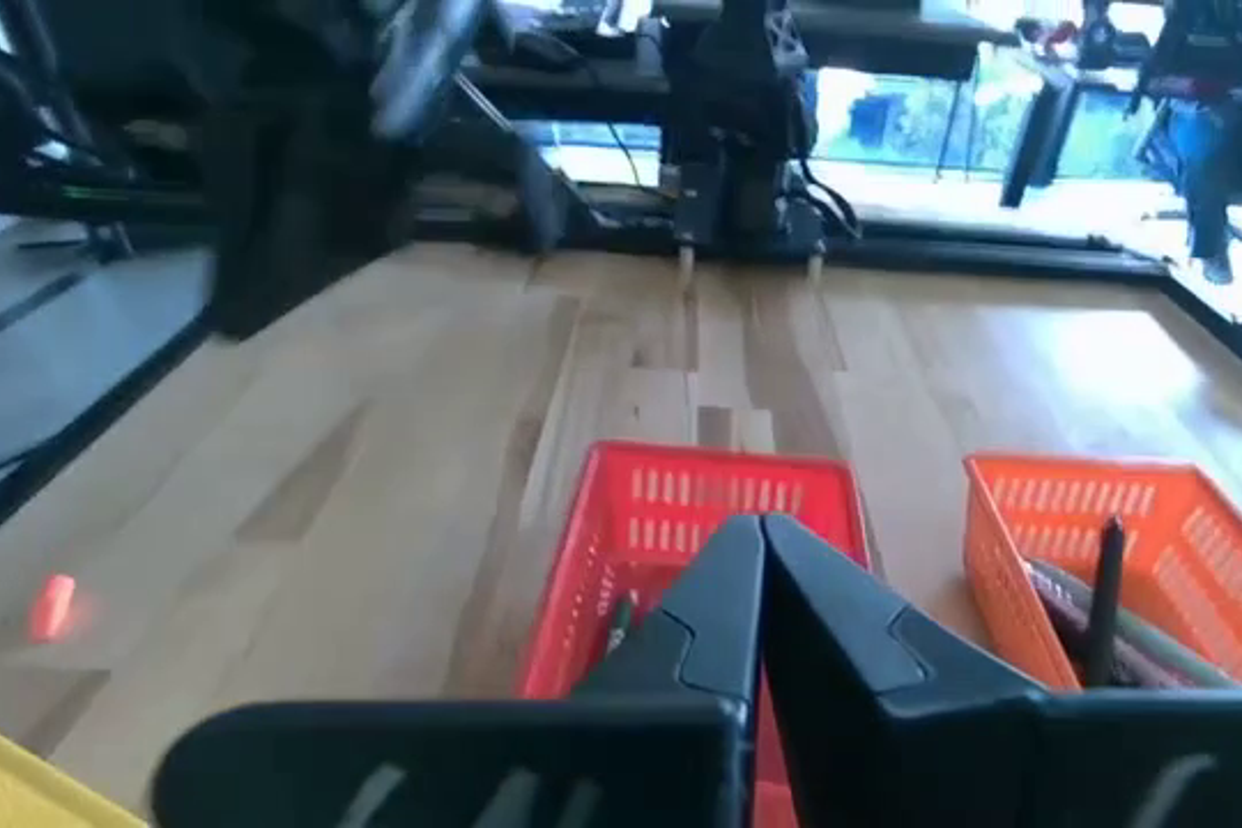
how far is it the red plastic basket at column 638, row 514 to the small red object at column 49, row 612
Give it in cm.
23.3 cm.
